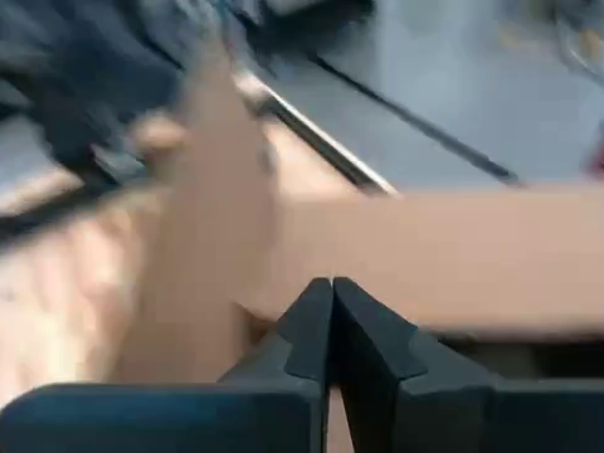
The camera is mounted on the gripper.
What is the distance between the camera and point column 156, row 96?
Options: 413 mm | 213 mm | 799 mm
213 mm

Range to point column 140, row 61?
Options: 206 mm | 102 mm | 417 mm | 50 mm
206 mm

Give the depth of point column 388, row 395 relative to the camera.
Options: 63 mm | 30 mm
63 mm

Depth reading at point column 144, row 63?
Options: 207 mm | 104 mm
207 mm

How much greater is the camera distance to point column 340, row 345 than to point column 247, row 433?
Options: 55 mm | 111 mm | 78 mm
55 mm

